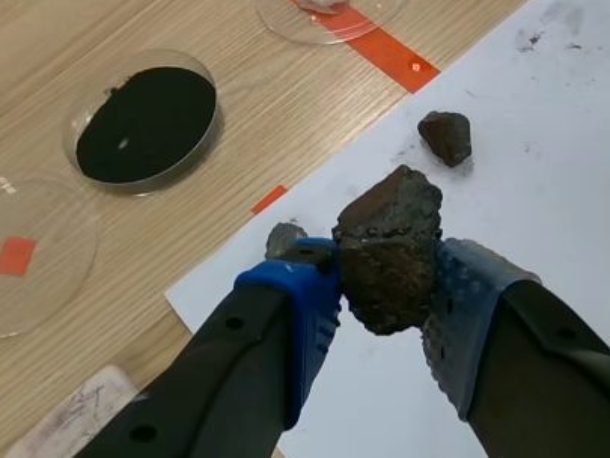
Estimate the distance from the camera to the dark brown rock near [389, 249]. ~13.7 cm
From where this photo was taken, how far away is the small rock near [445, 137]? ~27.3 cm
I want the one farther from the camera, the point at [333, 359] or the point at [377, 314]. The point at [333, 359]
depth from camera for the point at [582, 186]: ~26.4 cm
